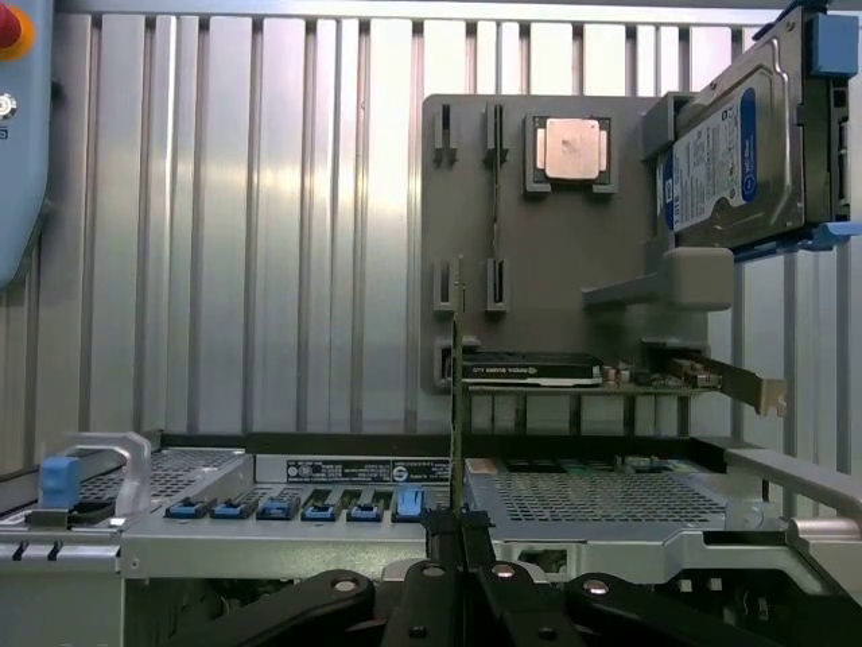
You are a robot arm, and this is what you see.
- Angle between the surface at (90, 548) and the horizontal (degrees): 18
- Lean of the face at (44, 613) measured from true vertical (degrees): 87
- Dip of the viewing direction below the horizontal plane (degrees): 88
